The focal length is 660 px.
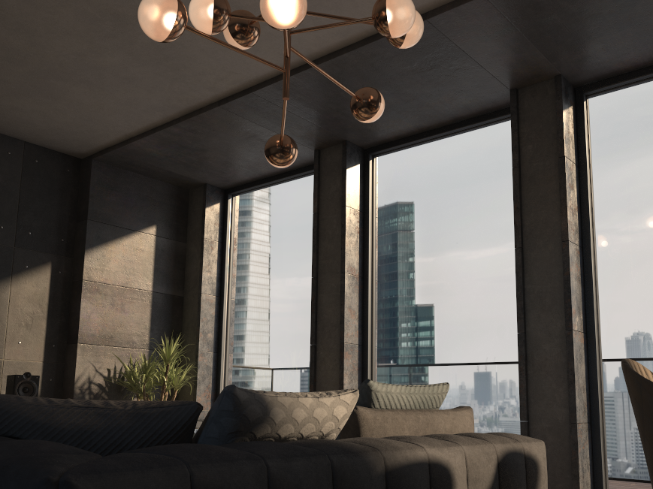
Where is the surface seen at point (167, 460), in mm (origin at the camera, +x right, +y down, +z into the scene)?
(-296, 403, 1207)

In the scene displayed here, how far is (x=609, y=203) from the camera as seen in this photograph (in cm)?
468

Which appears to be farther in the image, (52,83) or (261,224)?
(261,224)

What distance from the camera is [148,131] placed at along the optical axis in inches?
234

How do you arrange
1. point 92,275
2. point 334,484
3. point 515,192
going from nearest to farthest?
1. point 334,484
2. point 515,192
3. point 92,275

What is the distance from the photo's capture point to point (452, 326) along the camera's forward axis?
526cm

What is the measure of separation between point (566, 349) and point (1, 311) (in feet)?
15.4

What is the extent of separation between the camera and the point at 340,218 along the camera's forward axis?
589 cm

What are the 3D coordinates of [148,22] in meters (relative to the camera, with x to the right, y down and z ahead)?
(-0.69, -0.85, 2.61)

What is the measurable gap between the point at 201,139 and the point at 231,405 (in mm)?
4739

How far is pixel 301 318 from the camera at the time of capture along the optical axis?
6314 millimetres

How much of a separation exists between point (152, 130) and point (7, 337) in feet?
7.37

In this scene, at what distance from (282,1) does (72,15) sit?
219 centimetres

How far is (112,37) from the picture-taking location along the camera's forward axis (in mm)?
4482

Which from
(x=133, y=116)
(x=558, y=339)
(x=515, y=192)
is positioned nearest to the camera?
(x=558, y=339)

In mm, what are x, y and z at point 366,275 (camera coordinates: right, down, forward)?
(351, 274, 5866)

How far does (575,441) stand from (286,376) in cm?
288

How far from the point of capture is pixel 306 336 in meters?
6.23

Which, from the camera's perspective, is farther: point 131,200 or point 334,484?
point 131,200

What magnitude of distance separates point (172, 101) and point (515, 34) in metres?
2.66

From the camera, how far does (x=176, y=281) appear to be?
23.2ft

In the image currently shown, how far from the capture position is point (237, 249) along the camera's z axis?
710cm

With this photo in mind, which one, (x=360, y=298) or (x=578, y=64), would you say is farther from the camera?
(x=360, y=298)
